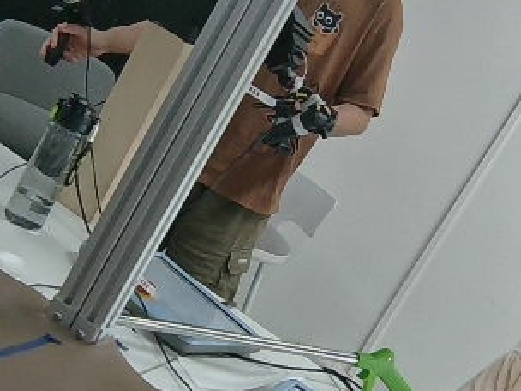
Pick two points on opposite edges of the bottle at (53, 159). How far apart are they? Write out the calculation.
Real size ≈ 23.9 cm
Edge pixels: (22, 225), (83, 98)
Apparent size = sqrt((83 - 22)^2 + (225 - 98)^2) = 141 px
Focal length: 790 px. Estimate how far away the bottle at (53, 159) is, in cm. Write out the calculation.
Depth = focal length * real size / apparent size = 790 * 23.9 / 141 = 133.9 cm
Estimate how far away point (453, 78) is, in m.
2.606
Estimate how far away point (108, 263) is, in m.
0.801
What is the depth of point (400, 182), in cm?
266.7
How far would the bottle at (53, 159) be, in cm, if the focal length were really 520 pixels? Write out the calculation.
Depth = focal length * real size / apparent size = 520 * 23.9 / 141 = 88.1 cm
